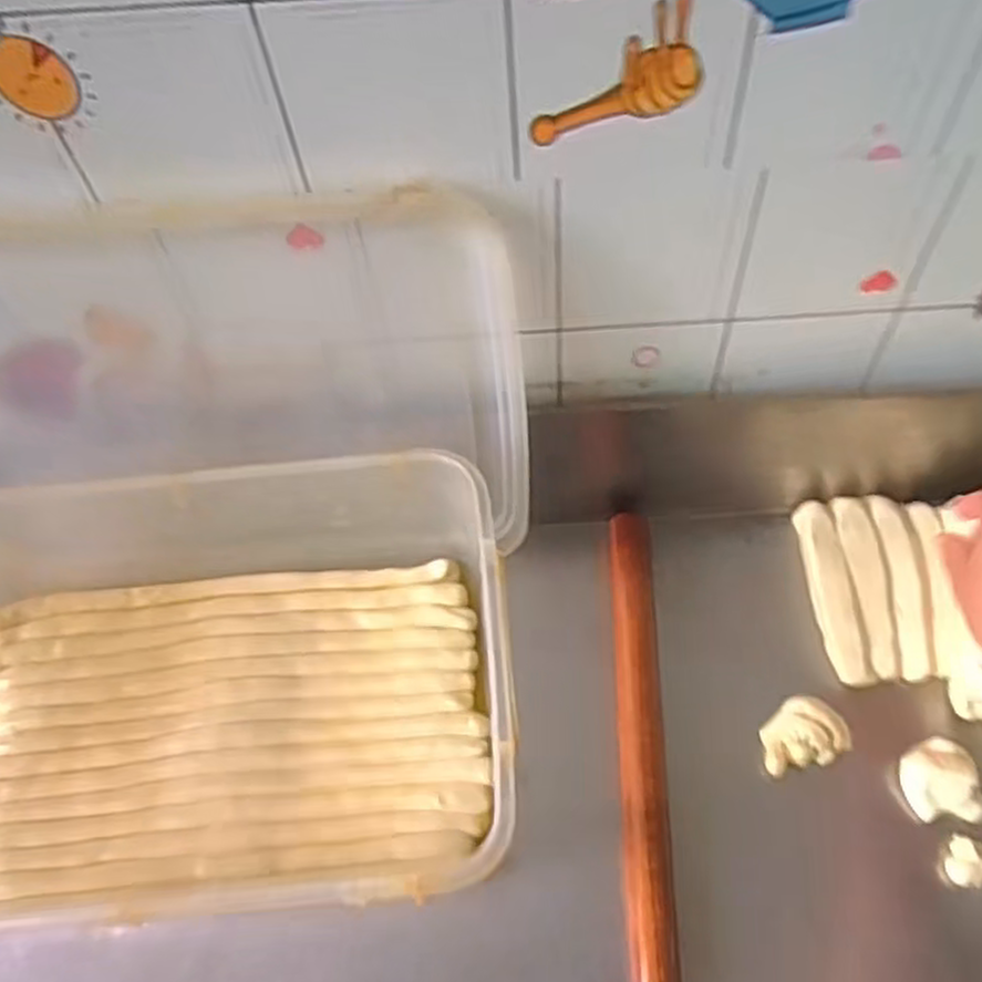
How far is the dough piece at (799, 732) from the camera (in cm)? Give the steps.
Endpoints: (758, 737), (851, 737)
True span ≈ 5.7 cm
Span in pixels = 851 − 758 = 93 px
Focal length ≈ 830 px
Depth = focal length × true span / span in pixels = 830 × 5.7 / 93 = 50.9 cm
